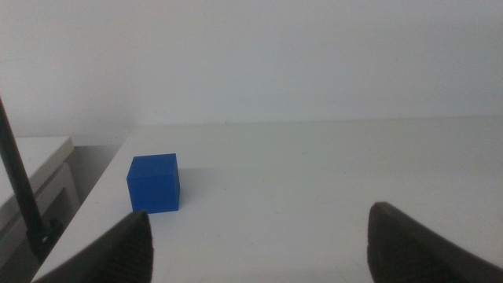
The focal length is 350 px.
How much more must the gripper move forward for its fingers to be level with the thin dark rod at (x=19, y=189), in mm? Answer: 280
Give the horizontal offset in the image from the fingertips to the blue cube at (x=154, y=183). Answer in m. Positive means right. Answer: -0.113
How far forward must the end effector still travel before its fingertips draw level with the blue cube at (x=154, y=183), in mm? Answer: 257
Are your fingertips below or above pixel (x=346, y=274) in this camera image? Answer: above
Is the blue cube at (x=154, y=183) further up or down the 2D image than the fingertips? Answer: up
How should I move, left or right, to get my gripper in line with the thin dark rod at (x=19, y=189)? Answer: left
